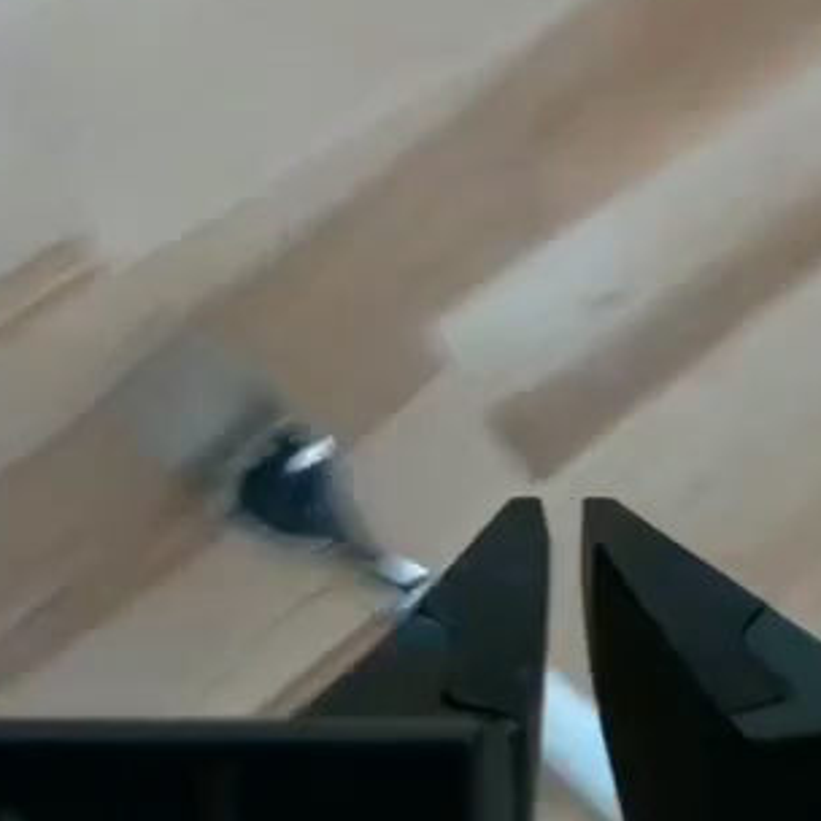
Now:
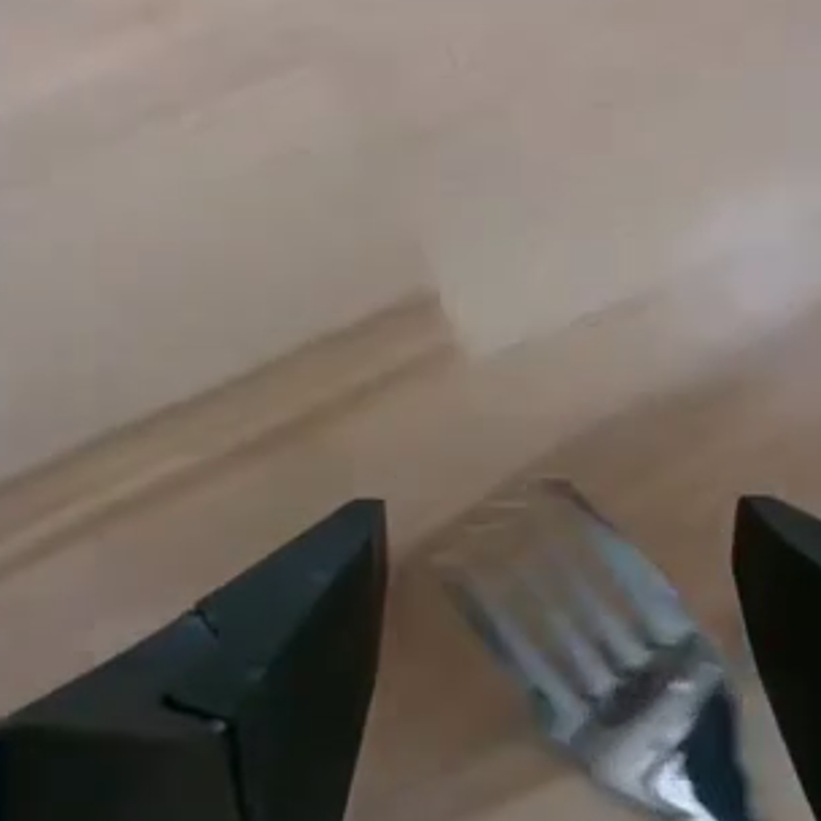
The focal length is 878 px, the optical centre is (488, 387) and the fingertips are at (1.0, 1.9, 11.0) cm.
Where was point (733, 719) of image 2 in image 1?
[341, 475]
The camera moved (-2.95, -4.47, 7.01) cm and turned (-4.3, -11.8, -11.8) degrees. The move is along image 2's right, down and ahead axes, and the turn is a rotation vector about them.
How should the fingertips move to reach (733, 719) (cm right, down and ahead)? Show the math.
In image 1: (341, 475)
Lens distortion: small
Corrected for the turn = (341, 475) rotated by (4.3, 11.8, 11.8) degrees = (514, 395)
Parallax in y = 395 - 719 = -324 px
Pixels from centre = 395 - 387 = 8 px
Depth = (focal length · move down - pixels from centre · move ahead) / parallax = (878 · (-4.47) - 8 · 7.01) / (-324) = (-3924.66 - 56.08) / (-324) = -3980.74 / (-324) = 12.3 cm
Right of the camera = (x - centre x) · depth / focal length = (733 - 488) · 12.3 / 878 = 3.4 cm
Down from the camera = (y - centre y) · depth / focal length = (719 - 387) · 12.3 / 878 = 4.7 cm
From the fingertips = (right, down, depth) - fingertips = (3.4, 4.7, 12.3) - (1.0, 1.9, 11.0) = (2.4, 2.8, 1.3) cm
Between the fingers? no
